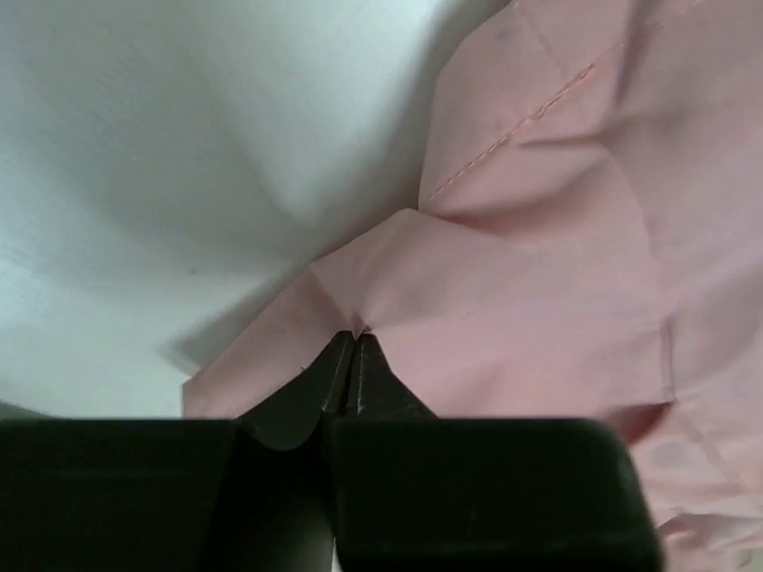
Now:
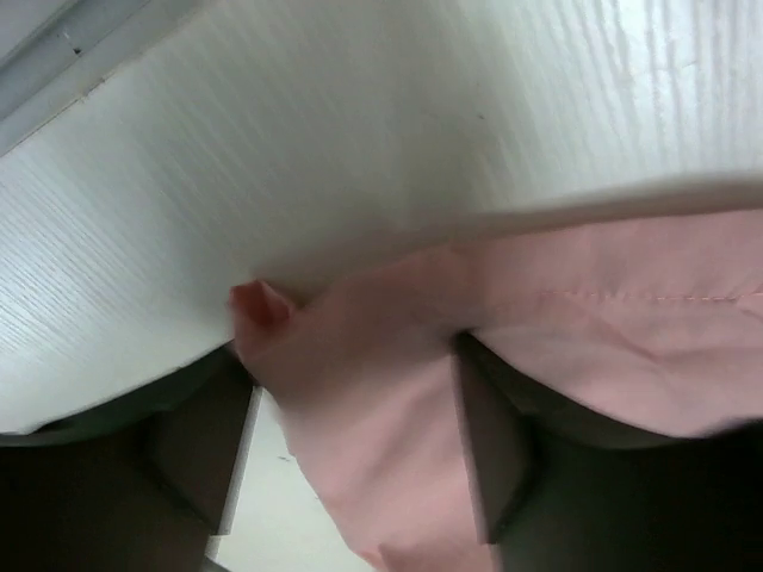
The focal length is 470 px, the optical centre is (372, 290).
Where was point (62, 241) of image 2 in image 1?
out of view
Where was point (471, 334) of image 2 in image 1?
moved
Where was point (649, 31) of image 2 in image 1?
out of view
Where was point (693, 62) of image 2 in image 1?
out of view
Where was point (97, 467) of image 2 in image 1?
on the gripper
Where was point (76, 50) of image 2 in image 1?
out of view
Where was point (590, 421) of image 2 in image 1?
on the gripper
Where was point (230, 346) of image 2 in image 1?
on the gripper
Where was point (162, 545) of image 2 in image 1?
on the gripper
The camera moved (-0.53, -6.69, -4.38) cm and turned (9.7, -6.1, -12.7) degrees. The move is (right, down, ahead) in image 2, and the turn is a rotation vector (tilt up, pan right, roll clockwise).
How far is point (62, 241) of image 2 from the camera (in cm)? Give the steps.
Match in image 1: out of view, so can't triangulate
Depth by eye ≈ 14.1 cm
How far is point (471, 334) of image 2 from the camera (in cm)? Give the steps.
Match in image 1: it moved, so can't triangulate
Depth by eye ≈ 13.9 cm
